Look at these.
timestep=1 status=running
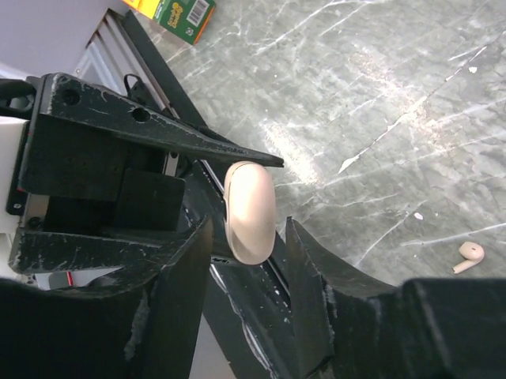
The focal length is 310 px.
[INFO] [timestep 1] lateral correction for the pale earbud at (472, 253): 7 inches to the right.
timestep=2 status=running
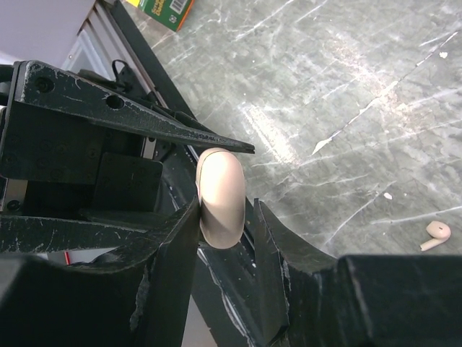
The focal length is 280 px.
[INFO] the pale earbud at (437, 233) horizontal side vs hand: Right.
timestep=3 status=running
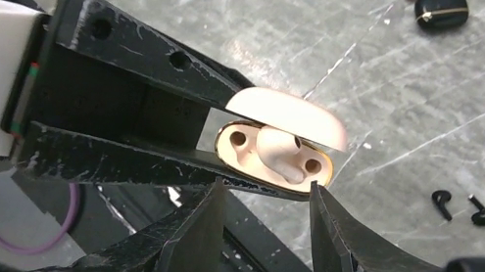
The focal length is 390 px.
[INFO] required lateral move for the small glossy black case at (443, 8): Right.
